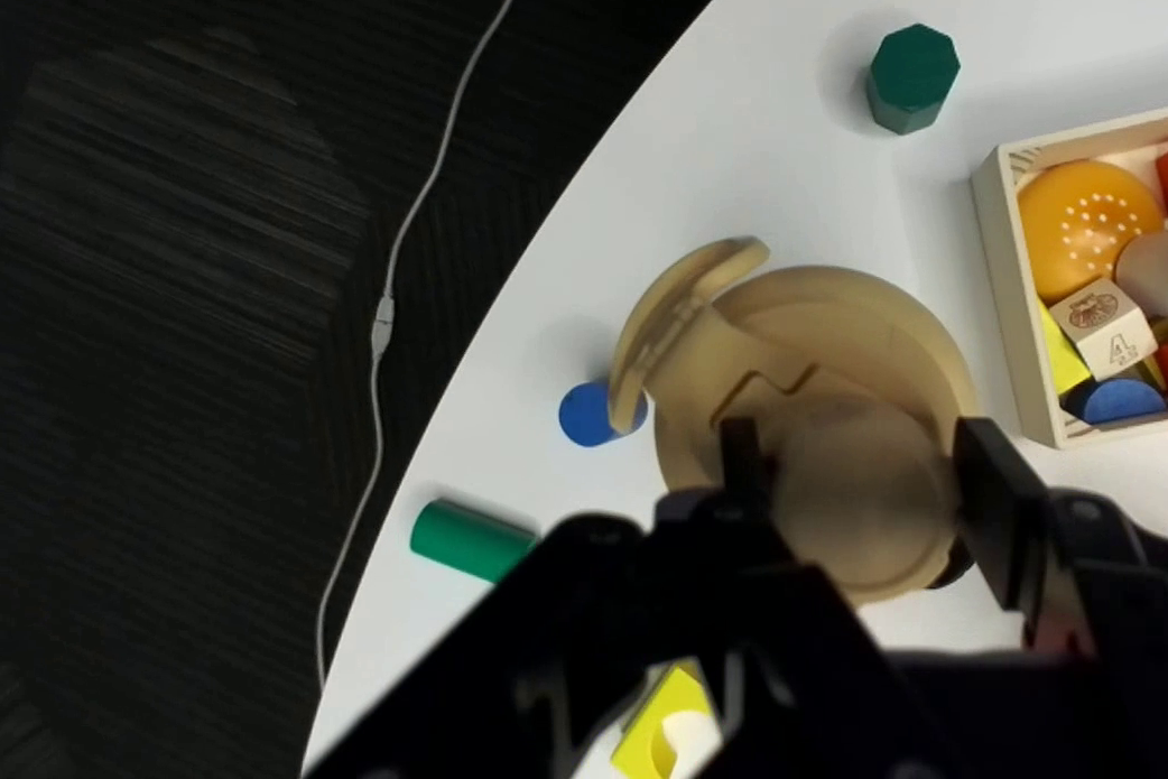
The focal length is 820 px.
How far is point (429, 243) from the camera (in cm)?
128.3
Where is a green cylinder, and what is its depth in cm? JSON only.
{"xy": [460, 536], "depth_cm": 42.5}
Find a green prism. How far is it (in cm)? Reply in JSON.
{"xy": [914, 71], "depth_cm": 37.1}
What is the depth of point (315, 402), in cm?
131.7
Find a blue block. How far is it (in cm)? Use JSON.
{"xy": [1118, 399], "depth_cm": 37.2}
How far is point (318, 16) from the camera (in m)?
1.29
